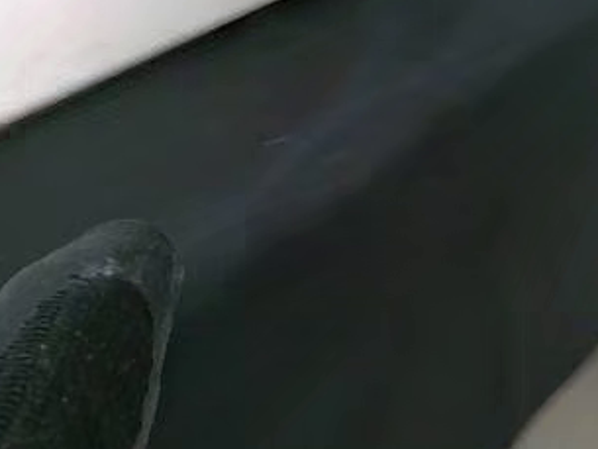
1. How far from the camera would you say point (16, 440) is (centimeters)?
Roughly 6.7 cm from the viewpoint.
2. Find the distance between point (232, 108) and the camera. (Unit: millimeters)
Maybe 200 mm.
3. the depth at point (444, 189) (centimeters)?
Looks like 19.2 cm.
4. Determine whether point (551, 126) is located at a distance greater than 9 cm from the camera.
Yep
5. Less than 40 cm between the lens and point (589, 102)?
Yep
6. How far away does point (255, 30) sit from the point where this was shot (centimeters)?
Estimated at 22.0 cm.
